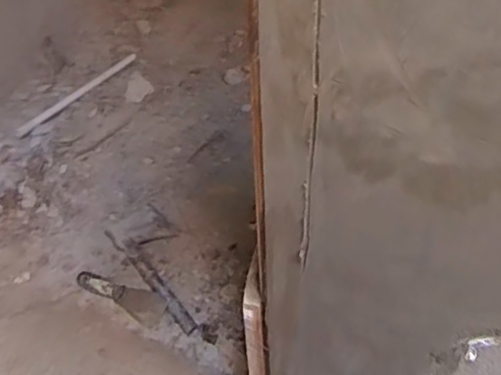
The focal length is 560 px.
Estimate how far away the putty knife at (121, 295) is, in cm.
105.6
